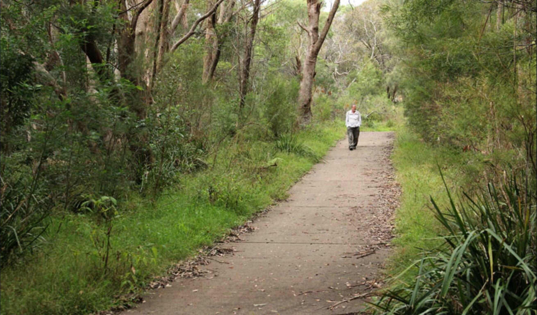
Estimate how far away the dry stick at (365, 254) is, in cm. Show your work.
Edge pixels: (354, 256), (376, 250)
Real span ≈ 31.0 cm
Apparent span = √((376 - 354)² + (256 - 250)²) = 23 px
Focal length ≈ 550 px
Depth = focal length · real span / apparent span = 550 · 31.0 / 23 = 741.3 cm
